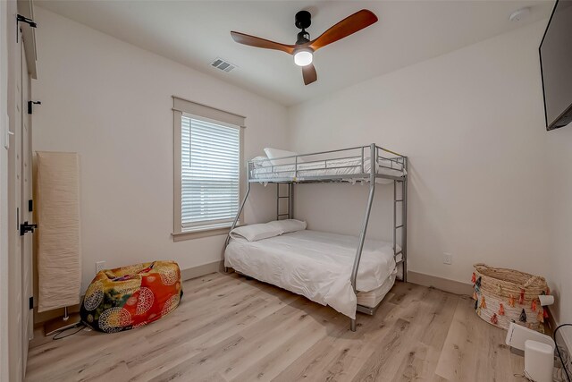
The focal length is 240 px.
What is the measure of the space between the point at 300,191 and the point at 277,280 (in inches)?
72.0

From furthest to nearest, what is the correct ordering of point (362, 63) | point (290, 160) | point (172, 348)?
point (290, 160) > point (362, 63) > point (172, 348)

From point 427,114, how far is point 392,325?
2297mm

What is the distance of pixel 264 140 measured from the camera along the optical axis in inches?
152

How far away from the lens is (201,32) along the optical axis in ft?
7.54

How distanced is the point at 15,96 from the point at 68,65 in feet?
4.59

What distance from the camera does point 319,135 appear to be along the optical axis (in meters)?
3.79

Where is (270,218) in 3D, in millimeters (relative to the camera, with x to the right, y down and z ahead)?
(-262, 463, 3949)

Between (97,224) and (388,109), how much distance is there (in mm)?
3518

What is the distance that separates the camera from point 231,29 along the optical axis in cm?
226

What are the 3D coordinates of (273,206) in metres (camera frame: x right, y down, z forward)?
(-0.22, 0.26, 3.98)

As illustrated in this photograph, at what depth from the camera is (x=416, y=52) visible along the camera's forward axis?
2609 millimetres

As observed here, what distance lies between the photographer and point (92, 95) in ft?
7.41

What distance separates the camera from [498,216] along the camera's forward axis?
2340 mm

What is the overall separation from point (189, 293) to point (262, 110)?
9.19 ft

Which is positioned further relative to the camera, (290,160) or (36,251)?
(290,160)

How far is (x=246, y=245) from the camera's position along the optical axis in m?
2.90

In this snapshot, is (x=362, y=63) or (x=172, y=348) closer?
(x=172, y=348)

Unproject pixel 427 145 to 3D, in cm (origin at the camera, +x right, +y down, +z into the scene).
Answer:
(165, -53, 276)

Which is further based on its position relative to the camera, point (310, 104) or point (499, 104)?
point (310, 104)

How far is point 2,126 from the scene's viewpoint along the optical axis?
804 millimetres

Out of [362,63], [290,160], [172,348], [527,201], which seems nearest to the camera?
[172,348]

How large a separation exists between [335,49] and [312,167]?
51.3 inches
